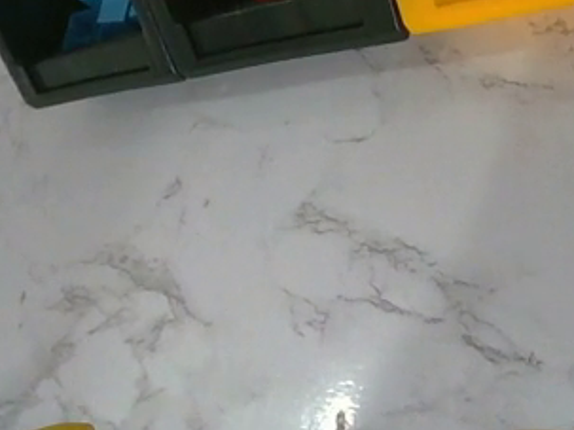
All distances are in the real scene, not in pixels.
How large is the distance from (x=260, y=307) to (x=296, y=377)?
3.7cm

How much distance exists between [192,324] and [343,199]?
93mm

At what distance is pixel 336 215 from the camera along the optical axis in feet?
1.050

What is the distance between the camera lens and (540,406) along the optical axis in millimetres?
249

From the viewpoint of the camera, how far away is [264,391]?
314 mm

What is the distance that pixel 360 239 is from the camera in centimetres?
30.9

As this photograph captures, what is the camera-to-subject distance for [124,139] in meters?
0.417

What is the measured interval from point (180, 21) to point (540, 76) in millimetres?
164

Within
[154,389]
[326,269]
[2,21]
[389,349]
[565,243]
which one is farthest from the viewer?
[2,21]

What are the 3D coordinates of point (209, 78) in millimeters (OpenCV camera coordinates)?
(-41, -72, 393)

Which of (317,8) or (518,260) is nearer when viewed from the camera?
(518,260)

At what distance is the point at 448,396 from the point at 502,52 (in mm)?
137

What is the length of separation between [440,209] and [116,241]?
0.183 metres

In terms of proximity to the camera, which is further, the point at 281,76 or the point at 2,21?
the point at 2,21

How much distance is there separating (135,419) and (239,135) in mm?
143

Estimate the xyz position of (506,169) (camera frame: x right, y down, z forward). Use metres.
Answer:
(0.084, -0.017, 0.282)

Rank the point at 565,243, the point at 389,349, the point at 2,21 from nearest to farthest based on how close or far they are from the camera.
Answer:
the point at 565,243, the point at 389,349, the point at 2,21

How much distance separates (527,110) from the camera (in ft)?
0.932

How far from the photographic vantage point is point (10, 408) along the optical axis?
402mm

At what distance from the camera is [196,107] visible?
392 millimetres

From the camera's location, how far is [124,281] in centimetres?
38.2

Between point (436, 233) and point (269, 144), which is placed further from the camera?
point (269, 144)

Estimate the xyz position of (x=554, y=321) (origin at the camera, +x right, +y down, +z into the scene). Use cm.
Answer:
(9.1, 3.6, 25.5)
